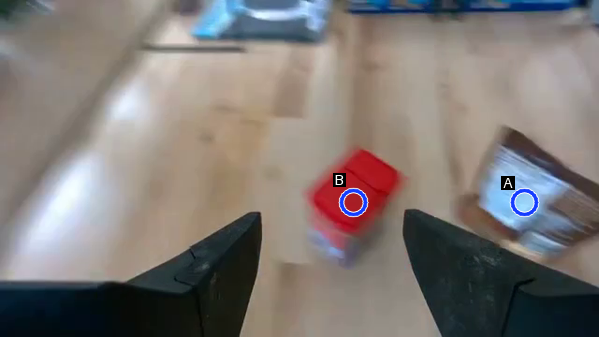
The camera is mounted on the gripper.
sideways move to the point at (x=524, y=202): 15 centimetres right
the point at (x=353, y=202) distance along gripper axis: 10 centimetres
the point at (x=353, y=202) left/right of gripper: right
